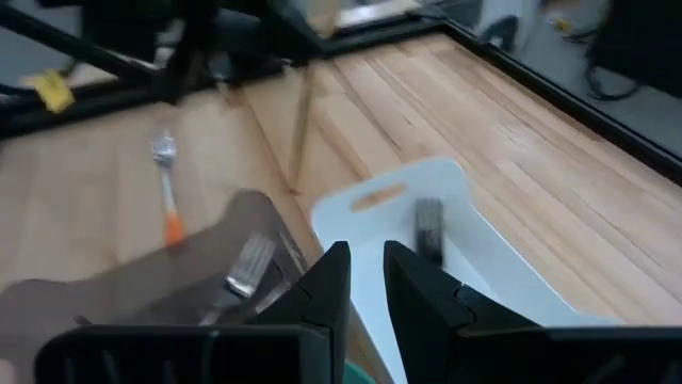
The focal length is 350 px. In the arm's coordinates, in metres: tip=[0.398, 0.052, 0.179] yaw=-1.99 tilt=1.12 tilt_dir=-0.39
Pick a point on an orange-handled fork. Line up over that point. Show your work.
Orange-handled fork: at (166, 203)
Going straight down, the gripper lands at: (369, 374)
Error right in the picture: about -0.215 m
Error up in the picture: about 0.197 m
Picture right, in the arm's axes = (cos(yaw), sin(yaw)) = (cos(-1.99), sin(-1.99)) = (-0.407, -0.913)
Picture up, in the arm's axes = (-sin(yaw), cos(yaw)) = (0.913, -0.407)
Move = error right * picture right + error up * picture up = -0.215 * (-0.407, -0.913) + 0.197 * (0.913, -0.407) = (0.267, 0.116) m
New position = tip + move = (0.398, 0.052) + (0.267, 0.116) = (0.665, 0.168) m
Distance to move = sqrt(0.267^2 + 0.116^2) = 0.291 m
Lined up to begin with (within 0.02 m)? 0.291 >= 0.02, so no
